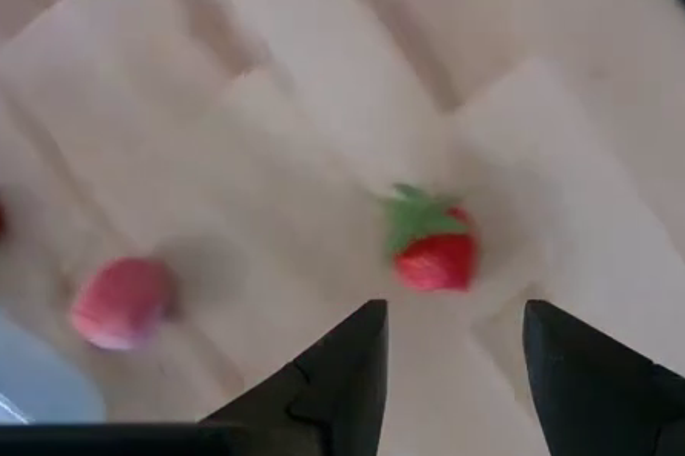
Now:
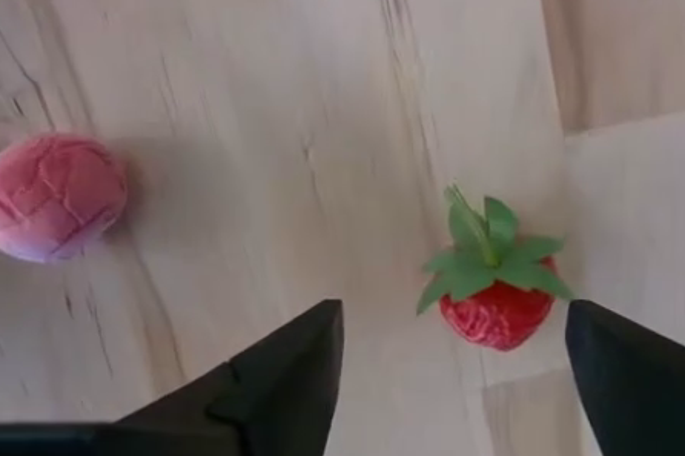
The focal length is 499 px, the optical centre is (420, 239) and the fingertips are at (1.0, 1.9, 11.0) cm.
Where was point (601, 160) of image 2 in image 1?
[482, 120]
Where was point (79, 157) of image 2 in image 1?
[126, 272]
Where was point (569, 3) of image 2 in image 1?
[404, 23]
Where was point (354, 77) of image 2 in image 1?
[282, 146]
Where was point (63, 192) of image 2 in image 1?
[124, 296]
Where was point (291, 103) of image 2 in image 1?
[249, 183]
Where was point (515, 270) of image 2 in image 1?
[430, 224]
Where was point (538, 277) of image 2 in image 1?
[451, 224]
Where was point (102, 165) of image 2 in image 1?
[143, 272]
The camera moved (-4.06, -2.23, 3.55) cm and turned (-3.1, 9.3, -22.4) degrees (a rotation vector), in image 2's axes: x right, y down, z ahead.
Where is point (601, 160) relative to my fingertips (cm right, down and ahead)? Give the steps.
Same point in image 1: (482, 120)
Lens distortion: small
With the camera's turn undone = (482, 120) rotated by (3.1, -9.3, 22.4) degrees = (449, 111)
Parallax in x = 449 - 601 = -152 px
Pixels from centre = 449 - 420 = 29 px
Depth = (focal length * move right - pixels from centre * move ahead) / parallax = (499 * (-4.06) - 29 * 3.55) / (-152) = (-2025.94 - 102.95) / (-152) = -2128.89 / (-152) = 14.0 cm
Right of the camera = (x - centre x) * depth / focal length = (601 - 420) * 14.0 / 499 = 5.1 cm
Down from the camera = (y - centre y) * depth / focal length = (160 - 239) * 14.0 / 499 = -2.2 cm
Offset = (right, down, depth) - fingertips = (5.1, -2.2, 14.0) - (1.0, 1.9, 11.0) = (4.1, -4.1, 3.0) cm
Between the fingers? no
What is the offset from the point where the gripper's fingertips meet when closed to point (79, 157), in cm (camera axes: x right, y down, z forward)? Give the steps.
Same point in image 1: (126, 272)
Lens distortion: small
With the camera's turn undone = (126, 272) rotated by (3.1, -9.3, 22.4) degrees = (21, 102)
Parallax in x = 21 - 79 = -58 px
Pixels from centre = 21 - 420 = -399 px
Depth = (focal length * move right - pixels from centre * move ahead) / parallax = (499 * (-4.06) - (-399) * 3.55) / (-58) = (-2025.94 - (-1416.45)) / (-58) = -609.49 / (-58) = 10.5 cm
Right of the camera = (x - centre x) * depth / focal length = (79 - 420) * 10.5 / 499 = -7.2 cm
Down from the camera = (y - centre y) * depth / focal length = (157 - 239) * 10.5 / 499 = -1.7 cm
Offset = (right, down, depth) - fingertips = (-7.2, -1.7, 10.5) - (1.0, 1.9, 11.0) = (-8.2, -3.6, -0.5) cm
Between the fingers? no
